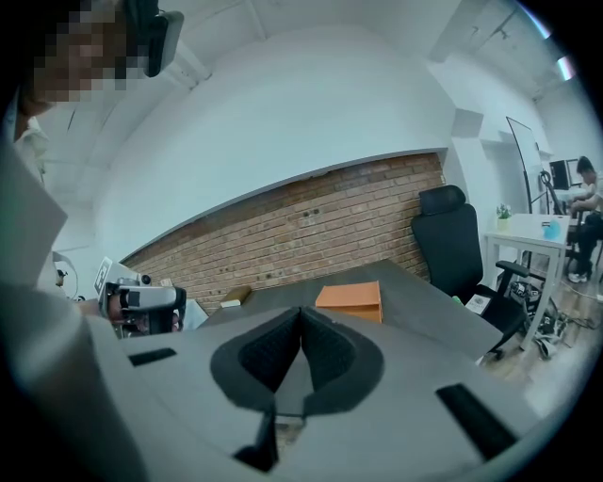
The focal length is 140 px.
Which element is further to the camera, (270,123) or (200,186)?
(200,186)

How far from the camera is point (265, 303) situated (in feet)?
2.582

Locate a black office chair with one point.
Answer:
(453, 244)

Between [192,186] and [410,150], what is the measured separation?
1508 mm

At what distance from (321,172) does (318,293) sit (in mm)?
709

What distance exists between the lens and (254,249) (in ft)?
3.318

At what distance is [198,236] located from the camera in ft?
3.498

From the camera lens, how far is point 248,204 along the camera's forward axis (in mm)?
972

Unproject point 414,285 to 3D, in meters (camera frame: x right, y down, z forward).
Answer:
(0.505, 0.208, 0.517)

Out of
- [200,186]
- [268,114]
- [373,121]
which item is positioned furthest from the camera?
[200,186]

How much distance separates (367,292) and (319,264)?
481 mm

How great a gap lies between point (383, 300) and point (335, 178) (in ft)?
2.493

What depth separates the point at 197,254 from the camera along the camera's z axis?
109.2 centimetres

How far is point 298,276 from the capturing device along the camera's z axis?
993 mm

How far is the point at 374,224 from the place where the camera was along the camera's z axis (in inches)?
34.75

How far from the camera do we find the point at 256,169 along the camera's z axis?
799 millimetres

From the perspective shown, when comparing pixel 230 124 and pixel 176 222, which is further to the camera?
pixel 176 222

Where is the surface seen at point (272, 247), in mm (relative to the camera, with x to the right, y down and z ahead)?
(-198, 56, 992)
